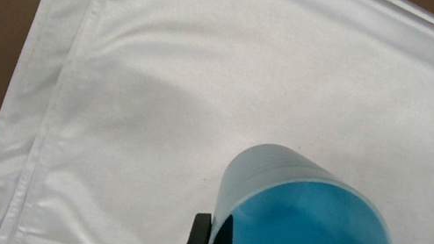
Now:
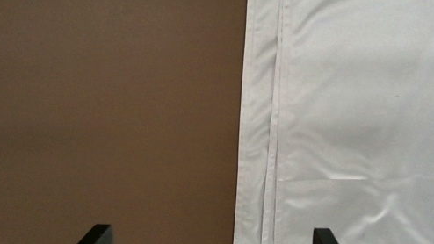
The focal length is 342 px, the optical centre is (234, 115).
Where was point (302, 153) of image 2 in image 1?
[61, 205]
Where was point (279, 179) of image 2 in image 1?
[21, 228]
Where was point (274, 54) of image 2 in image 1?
[60, 65]
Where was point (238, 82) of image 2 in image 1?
[4, 83]
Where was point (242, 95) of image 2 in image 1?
[3, 101]
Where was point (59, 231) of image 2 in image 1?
out of view
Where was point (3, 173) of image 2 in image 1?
out of view
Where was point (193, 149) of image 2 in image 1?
out of view
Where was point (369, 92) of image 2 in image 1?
[170, 162]
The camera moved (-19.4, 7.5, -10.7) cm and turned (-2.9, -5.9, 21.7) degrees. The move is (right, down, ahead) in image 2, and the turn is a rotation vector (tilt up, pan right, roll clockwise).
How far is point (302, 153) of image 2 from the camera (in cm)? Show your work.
Match in image 1: (61, 205)
Lens distortion: small
Corrected for the turn = (61, 205) rotated by (2.9, 5.9, -21.7) degrees = (144, 232)
Parallax in x = 144 − 302 = -158 px
Pixels from centre = 144 − 234 = -90 px
Depth = (focal length × move right − pixels from centre × move ahead) ÷ parallax = (342 × (-19.4) − (-90) × (-10.7)) ÷ (-158) = (-6634.8 − 963) ÷ (-158) = -7597.8 ÷ (-158) = 48.1 cm
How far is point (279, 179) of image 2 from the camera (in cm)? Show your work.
Match in image 1: (21, 228)
Lens distortion: small
Corrected for the turn = (21, 228) rotated by (2.9, 5.9, -21.7) degrees = (119, 264)
Parallax in x = 119 − 279 = -160 px
Pixels from centre = 119 − 234 = -115 px
Depth = (focal length × move right − pixels from centre × move ahead) ÷ parallax = (342 × (-19.4) − (-115) × (-10.7)) ÷ (-160) = (-6634.8 − 1230.5) ÷ (-160) = -7865.3 ÷ (-160) = 49.2 cm
